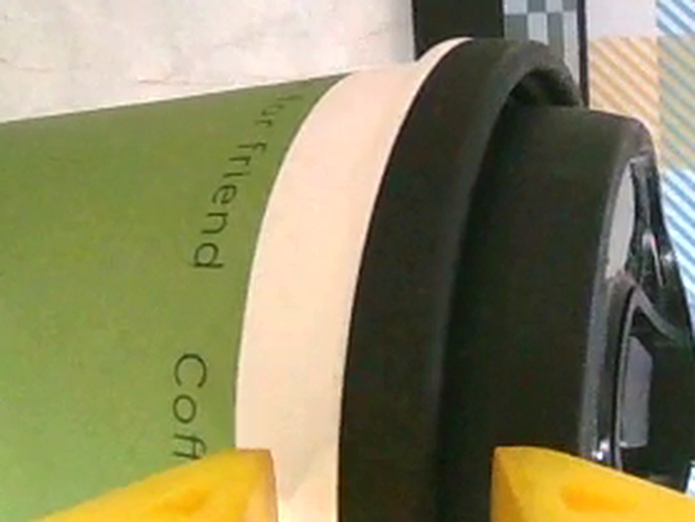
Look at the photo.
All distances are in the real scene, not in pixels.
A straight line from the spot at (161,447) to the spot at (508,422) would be 4 cm long.
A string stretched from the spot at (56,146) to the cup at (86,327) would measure 3 cm.
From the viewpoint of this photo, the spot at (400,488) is 9 cm away.
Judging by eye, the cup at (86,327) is 11 cm from the camera.
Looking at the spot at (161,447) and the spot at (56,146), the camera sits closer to the spot at (161,447).
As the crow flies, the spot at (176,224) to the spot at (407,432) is 4 cm.
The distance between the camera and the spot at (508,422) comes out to 10 cm.
